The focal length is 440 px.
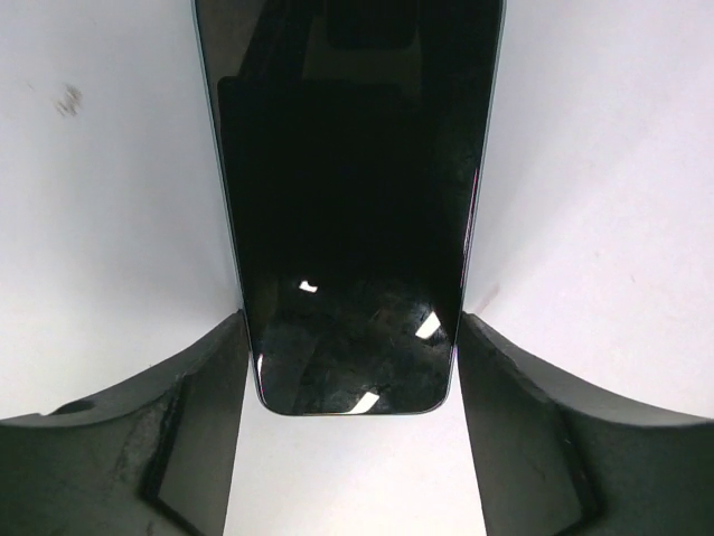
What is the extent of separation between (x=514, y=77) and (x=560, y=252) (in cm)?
6.1

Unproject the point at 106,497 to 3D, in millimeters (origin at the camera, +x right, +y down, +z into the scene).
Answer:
(-36, 33, 62)

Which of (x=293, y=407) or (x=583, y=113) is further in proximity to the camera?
(x=293, y=407)

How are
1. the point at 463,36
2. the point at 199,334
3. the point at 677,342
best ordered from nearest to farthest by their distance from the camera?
the point at 463,36 → the point at 199,334 → the point at 677,342

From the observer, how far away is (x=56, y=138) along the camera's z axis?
11.3cm

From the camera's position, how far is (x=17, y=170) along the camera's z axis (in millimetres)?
117

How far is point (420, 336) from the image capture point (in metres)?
0.146

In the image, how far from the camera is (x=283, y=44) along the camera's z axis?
0.100 metres

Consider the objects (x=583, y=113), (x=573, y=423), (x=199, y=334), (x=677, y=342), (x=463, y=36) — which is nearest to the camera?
(x=573, y=423)

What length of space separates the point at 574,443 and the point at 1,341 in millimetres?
172

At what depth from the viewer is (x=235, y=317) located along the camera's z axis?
138mm

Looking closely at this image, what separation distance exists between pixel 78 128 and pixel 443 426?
170mm

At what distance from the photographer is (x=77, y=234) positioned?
0.419 ft

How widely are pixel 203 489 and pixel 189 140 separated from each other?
0.086 meters

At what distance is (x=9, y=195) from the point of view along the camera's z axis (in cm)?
12.0

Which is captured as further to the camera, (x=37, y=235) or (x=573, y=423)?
(x=37, y=235)

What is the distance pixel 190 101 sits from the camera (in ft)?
0.366

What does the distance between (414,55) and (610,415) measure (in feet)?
0.279

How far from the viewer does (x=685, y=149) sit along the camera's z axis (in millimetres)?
130

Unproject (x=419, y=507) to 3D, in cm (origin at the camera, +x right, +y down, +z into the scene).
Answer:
(3.2, 12.3, 22.1)

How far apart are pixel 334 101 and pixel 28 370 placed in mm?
142

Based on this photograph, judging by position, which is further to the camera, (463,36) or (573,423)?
(463,36)

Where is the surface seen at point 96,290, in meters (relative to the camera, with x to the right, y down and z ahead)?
(-0.083, 0.007, 0.138)
